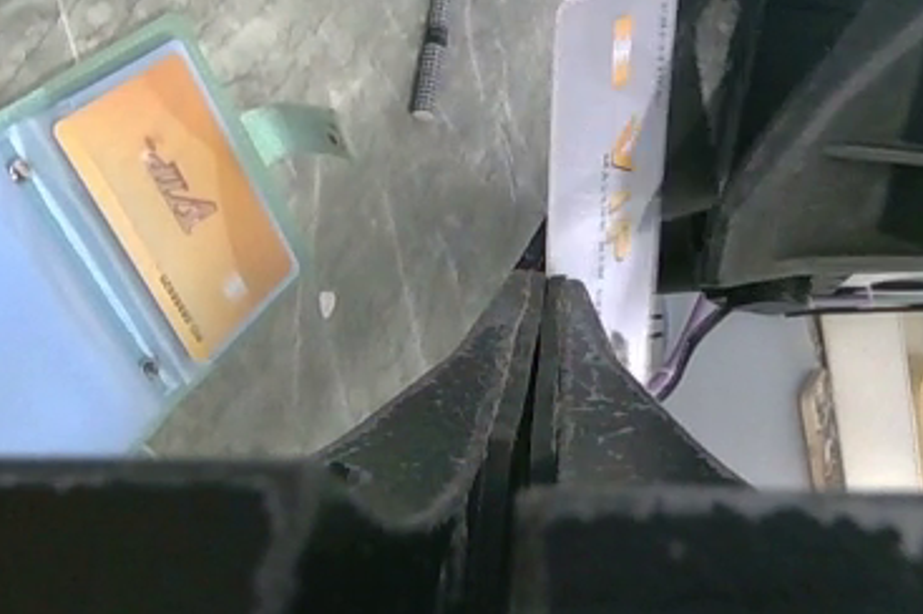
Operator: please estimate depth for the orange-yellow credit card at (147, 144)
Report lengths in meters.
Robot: Roughly 0.305 m from the viewpoint.
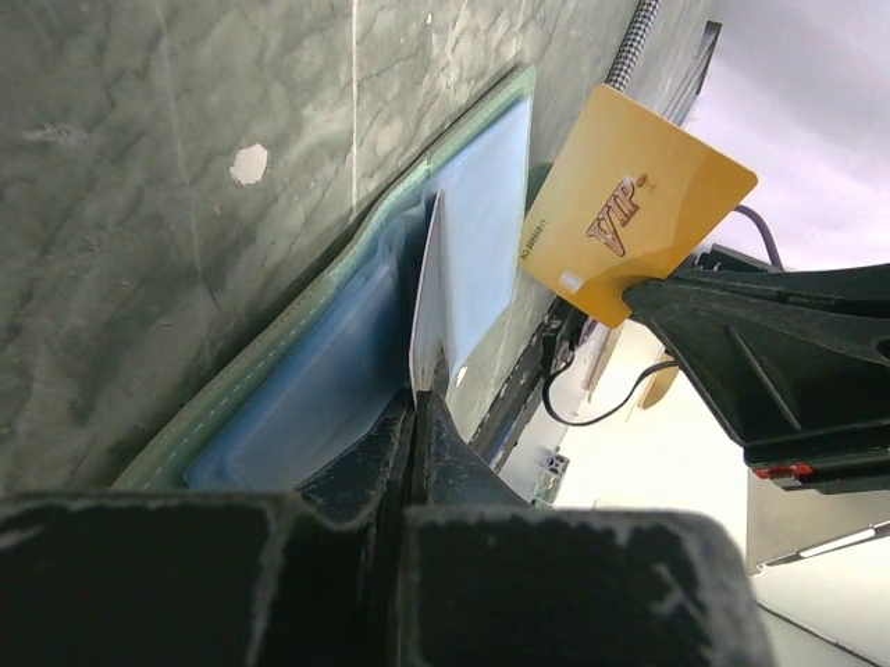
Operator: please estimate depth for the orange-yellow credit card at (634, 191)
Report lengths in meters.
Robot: Roughly 0.171 m from the viewpoint.
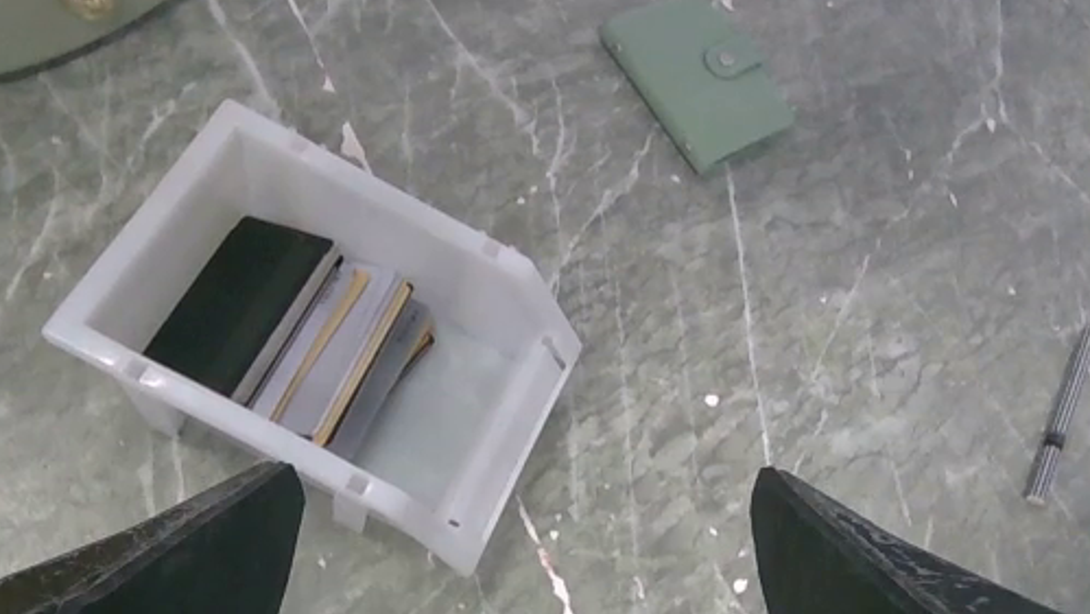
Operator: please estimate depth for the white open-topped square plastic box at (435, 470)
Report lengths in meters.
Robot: Roughly 0.399 m from the viewpoint.
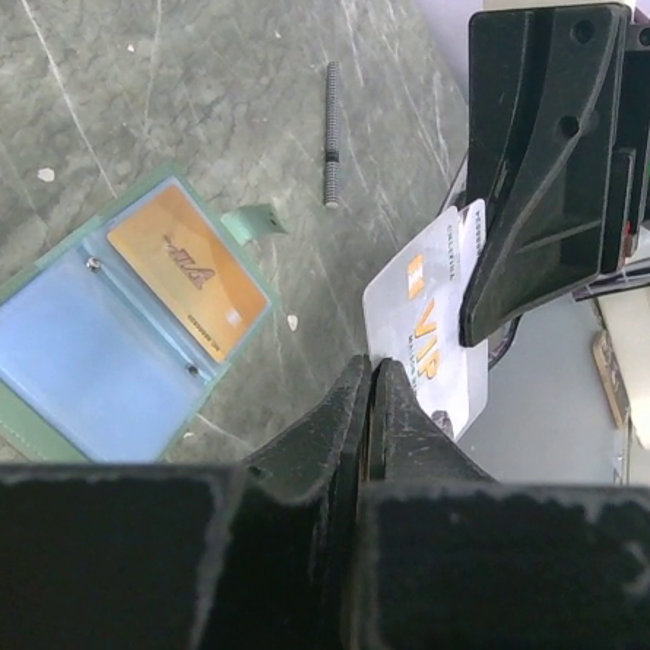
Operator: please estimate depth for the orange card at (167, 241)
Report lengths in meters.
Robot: Roughly 0.296 m from the viewpoint.
